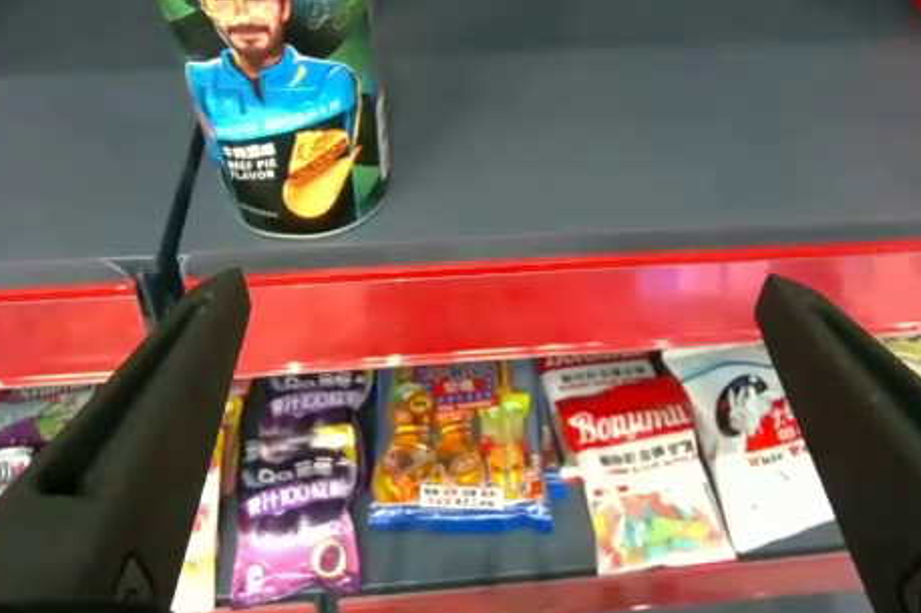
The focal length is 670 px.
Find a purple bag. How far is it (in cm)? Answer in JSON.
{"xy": [300, 467], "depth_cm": 60.8}
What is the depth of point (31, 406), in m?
0.663
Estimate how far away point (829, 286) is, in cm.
25.4
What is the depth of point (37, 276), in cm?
23.8
